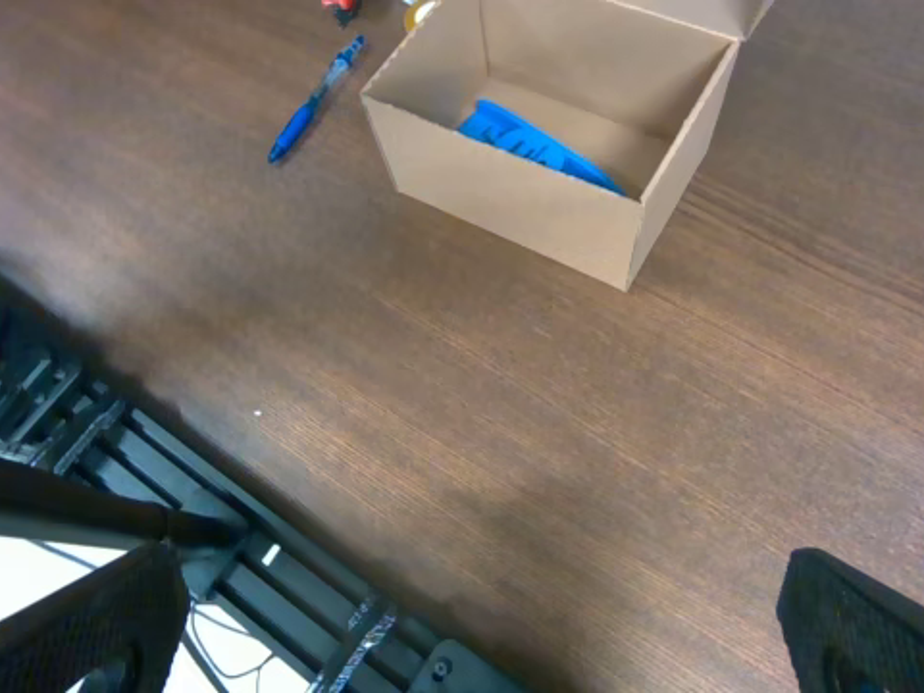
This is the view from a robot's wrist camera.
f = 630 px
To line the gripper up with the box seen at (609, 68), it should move 3.4 inches right and 2.6 inches up.
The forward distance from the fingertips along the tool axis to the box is 16.4 inches.
